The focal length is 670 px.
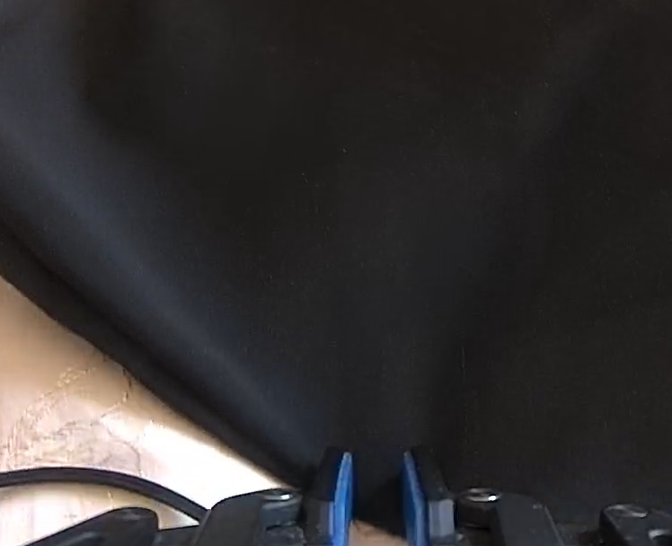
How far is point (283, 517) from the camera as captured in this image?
0.096 meters

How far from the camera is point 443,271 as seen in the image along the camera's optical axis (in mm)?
149

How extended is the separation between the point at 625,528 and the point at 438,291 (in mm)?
77

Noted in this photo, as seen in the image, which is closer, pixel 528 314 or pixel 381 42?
pixel 528 314

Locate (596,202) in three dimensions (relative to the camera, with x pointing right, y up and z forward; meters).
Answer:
(0.061, 0.017, 0.149)

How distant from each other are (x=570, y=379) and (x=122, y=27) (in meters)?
0.147

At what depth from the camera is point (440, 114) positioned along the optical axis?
15.9cm

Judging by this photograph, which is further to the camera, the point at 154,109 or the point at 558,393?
the point at 154,109

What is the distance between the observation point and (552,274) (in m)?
0.146

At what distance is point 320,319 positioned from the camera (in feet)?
0.485

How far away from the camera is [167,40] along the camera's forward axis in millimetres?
169

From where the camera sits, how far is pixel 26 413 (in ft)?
0.534

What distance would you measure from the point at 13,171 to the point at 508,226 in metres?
0.117

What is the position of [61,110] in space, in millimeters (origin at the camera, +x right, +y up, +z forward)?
(-70, 42, 157)

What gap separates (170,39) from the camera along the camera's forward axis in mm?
169

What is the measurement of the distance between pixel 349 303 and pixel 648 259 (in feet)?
0.231

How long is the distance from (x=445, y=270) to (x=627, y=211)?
0.047m

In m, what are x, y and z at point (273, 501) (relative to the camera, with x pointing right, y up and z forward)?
(-0.010, -0.034, 0.096)

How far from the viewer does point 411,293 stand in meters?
0.148

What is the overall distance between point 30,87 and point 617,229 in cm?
15.0

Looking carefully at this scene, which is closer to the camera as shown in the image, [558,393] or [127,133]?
[558,393]
